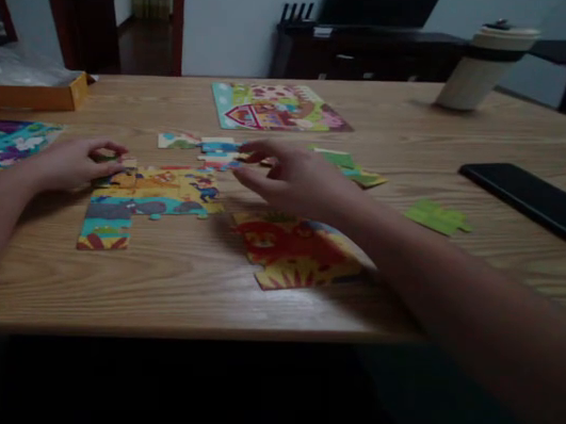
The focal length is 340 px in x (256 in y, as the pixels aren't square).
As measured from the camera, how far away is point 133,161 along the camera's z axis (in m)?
0.403

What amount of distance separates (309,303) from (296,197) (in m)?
0.118

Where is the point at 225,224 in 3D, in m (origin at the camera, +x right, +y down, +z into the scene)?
(-0.062, 0.019, 0.373)

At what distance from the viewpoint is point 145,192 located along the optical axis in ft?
1.257

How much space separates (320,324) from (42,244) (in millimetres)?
265

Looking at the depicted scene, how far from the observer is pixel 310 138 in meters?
0.580

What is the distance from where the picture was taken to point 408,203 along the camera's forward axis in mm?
482

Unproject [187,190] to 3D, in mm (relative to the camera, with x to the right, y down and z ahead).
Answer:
(-114, -33, 404)

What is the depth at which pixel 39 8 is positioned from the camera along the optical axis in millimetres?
1683

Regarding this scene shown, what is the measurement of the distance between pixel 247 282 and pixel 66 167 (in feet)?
0.768

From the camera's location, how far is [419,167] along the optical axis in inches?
21.74

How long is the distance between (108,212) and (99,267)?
0.299 feet

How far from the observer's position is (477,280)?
0.307 meters

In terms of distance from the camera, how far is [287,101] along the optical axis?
718 mm

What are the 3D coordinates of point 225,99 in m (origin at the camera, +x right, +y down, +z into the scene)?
(-0.114, -0.311, 0.677)

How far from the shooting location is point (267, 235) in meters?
0.374
